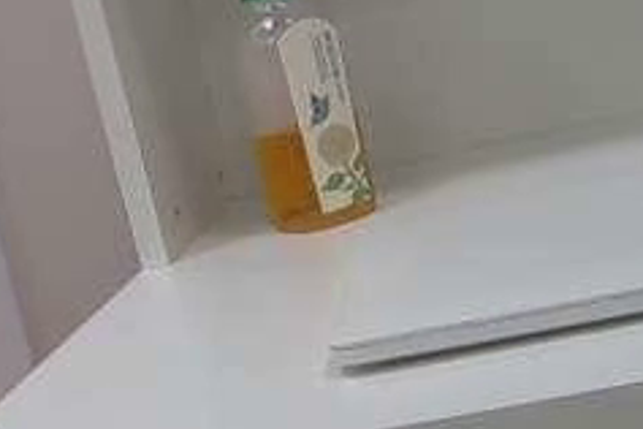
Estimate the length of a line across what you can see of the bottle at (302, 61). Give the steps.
Real size ≈ 6.0 cm
Edge pixels: (243, 75), (341, 53)
Size in pixels = √((341 − 243)² + (75 − 53)²) = 100 px
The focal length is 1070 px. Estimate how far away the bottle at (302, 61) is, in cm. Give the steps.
Depth = focal length × real size ÷ size in pixels = 1070 × 6.0 ÷ 100 = 64.2 cm
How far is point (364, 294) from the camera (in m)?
0.428
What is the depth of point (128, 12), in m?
0.673
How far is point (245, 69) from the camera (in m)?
0.648
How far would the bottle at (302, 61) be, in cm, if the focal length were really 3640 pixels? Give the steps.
Depth = focal length × real size ÷ size in pixels = 3640 × 6.0 ÷ 100 = 218.4 cm
